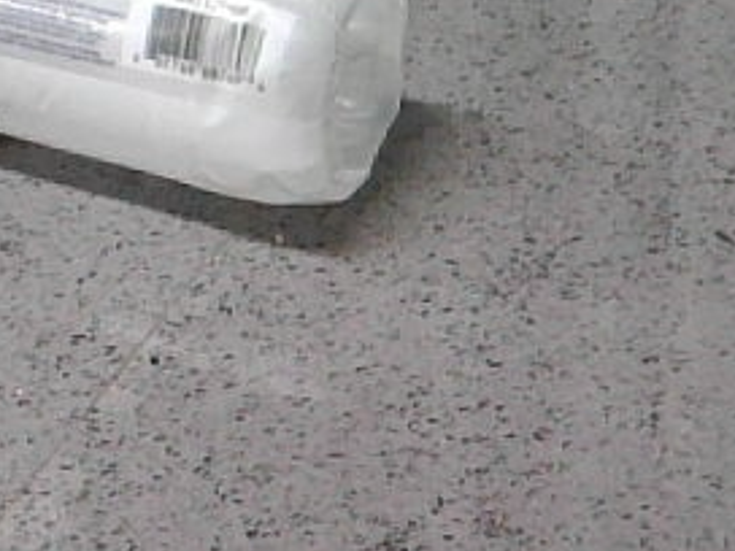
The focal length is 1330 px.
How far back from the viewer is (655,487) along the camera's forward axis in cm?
29.2

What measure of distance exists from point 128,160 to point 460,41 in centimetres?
12.4

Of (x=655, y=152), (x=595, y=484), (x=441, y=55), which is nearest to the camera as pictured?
(x=595, y=484)

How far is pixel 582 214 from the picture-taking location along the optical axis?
0.36 m

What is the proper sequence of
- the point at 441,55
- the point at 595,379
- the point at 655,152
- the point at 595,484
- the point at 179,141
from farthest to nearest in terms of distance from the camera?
the point at 441,55 → the point at 655,152 → the point at 179,141 → the point at 595,379 → the point at 595,484

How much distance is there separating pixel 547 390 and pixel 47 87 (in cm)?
15.5

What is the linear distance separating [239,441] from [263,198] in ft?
0.25

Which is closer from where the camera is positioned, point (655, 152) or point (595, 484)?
point (595, 484)

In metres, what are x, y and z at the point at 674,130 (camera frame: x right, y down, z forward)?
(0.088, -0.041, 0.391)

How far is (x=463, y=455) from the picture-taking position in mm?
300

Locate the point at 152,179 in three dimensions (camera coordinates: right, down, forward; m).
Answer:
(-0.062, -0.027, 0.379)

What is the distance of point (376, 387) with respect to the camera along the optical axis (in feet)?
1.04

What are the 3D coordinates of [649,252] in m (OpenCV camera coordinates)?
(0.073, -0.006, 0.351)

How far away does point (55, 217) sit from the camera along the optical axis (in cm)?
36.8

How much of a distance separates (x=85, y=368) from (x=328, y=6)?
0.11m

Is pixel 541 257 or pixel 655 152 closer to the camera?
pixel 541 257

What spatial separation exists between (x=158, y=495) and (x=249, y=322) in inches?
2.30

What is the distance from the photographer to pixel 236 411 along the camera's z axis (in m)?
0.31

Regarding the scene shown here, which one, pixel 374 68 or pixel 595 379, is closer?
pixel 595 379

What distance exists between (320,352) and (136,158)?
0.265 feet

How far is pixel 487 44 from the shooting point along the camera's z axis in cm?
42.9

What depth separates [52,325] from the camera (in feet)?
1.10

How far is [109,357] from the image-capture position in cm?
32.6
